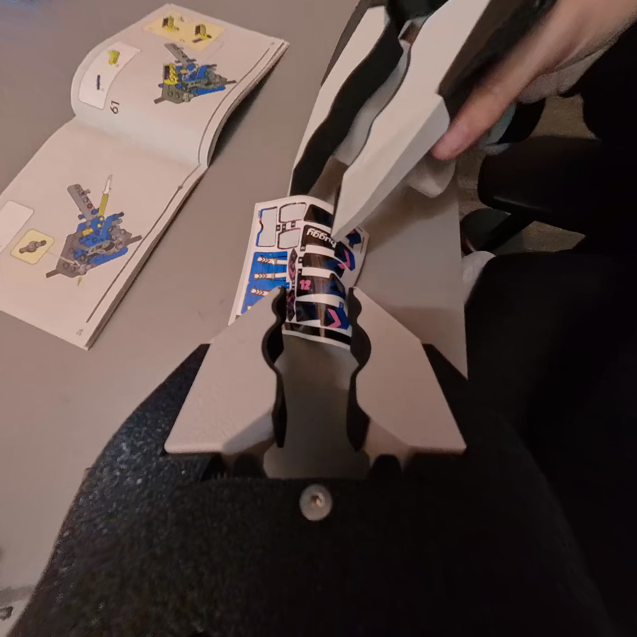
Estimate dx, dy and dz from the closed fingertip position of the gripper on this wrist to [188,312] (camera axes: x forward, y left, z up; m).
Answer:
(0.004, 0.076, -0.011)

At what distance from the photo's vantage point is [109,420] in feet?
0.459

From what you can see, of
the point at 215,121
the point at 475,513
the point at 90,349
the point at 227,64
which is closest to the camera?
the point at 475,513

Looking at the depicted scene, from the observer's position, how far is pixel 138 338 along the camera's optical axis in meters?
0.152

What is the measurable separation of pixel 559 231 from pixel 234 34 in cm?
125.5

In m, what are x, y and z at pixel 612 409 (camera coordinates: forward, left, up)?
(0.123, -0.136, -0.042)

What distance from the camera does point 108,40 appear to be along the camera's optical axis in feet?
0.619

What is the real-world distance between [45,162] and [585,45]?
0.303 metres

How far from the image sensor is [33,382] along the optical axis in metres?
0.144

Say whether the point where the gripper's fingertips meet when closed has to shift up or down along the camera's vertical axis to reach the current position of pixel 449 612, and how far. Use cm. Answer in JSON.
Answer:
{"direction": "down", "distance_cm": 5.7}

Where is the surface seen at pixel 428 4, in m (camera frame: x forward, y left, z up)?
(0.123, -0.050, 0.144)

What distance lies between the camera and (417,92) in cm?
10.3

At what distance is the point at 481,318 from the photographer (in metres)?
0.177

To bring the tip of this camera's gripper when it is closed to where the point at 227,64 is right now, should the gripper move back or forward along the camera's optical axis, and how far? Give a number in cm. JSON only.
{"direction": "forward", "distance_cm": 4.4}

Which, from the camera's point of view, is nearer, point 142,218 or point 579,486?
point 579,486

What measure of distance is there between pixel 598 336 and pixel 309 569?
18.7 cm

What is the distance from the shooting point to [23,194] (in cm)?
17.0

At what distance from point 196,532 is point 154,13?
34.0cm

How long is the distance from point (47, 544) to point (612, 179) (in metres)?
0.427

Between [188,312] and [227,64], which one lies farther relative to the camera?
[227,64]

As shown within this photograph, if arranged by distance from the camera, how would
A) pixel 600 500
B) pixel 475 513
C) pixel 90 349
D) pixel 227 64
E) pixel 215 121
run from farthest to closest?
pixel 227 64 → pixel 215 121 → pixel 90 349 → pixel 600 500 → pixel 475 513

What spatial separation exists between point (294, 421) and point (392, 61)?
19.0 centimetres

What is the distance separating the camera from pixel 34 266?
0.159m

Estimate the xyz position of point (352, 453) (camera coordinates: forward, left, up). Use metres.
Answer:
(0.139, -0.018, -0.070)

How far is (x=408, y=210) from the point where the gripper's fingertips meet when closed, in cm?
8.7

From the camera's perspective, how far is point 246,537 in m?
0.045
